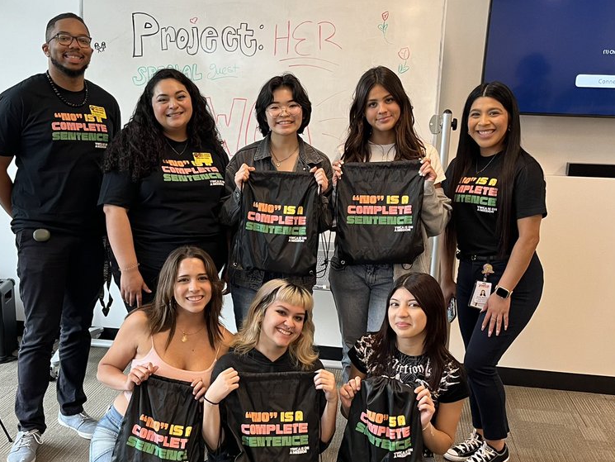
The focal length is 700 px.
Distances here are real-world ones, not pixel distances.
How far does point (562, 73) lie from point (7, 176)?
8.31ft

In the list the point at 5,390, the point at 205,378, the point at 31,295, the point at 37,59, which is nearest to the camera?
the point at 205,378

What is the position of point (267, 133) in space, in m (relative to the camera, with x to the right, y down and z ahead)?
(-0.14, -0.33, 2.42)

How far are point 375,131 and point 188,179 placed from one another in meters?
0.66

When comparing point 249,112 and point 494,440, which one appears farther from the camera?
point 249,112

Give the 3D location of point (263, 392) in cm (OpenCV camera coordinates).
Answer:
(-12, 46, 196)

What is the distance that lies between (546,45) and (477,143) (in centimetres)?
114

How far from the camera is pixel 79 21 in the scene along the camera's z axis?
2.48 meters

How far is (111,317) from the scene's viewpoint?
13.2ft

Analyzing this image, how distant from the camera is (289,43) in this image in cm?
353

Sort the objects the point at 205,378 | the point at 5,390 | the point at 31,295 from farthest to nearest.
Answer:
the point at 5,390, the point at 31,295, the point at 205,378

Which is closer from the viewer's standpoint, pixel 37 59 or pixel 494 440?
pixel 494 440

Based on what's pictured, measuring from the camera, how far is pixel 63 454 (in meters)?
2.62

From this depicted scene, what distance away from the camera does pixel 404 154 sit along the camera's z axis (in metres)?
2.41

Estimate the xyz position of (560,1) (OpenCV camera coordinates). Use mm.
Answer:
(1154, -1052, 3376)

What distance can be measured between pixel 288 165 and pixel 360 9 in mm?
1393

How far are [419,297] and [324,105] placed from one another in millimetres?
1717

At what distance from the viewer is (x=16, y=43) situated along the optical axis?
379cm

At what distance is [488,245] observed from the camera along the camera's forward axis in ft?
8.32

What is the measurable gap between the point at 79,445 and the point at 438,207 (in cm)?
168

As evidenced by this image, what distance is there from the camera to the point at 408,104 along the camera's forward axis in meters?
2.43

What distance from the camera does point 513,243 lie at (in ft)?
8.30

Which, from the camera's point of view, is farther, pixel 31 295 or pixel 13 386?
pixel 13 386
